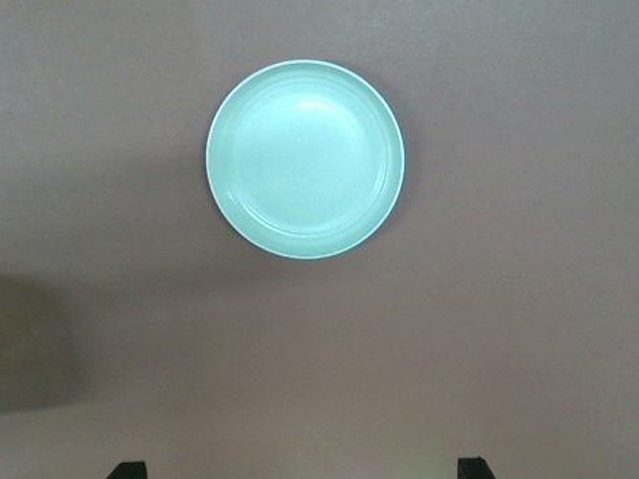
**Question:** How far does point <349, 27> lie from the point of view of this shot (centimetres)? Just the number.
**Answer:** 51.5

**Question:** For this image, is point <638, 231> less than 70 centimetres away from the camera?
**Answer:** Yep.

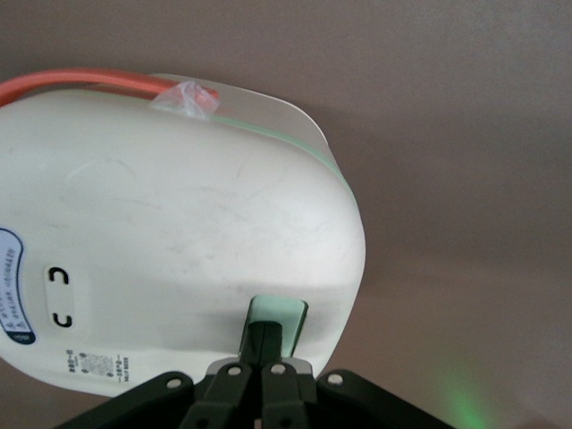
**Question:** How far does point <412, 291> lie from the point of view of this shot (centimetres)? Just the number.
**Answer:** 37.3

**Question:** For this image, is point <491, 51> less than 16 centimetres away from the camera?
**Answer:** Nope.

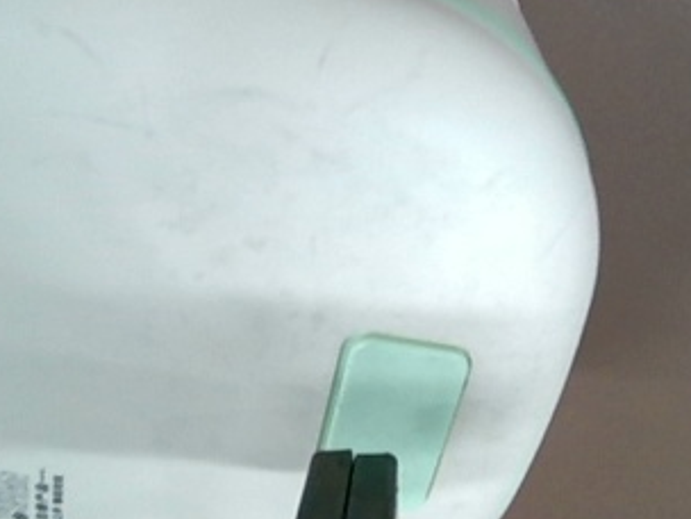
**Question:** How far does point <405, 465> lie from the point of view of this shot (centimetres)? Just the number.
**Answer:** 19.6

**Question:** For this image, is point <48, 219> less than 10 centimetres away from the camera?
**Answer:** Nope.

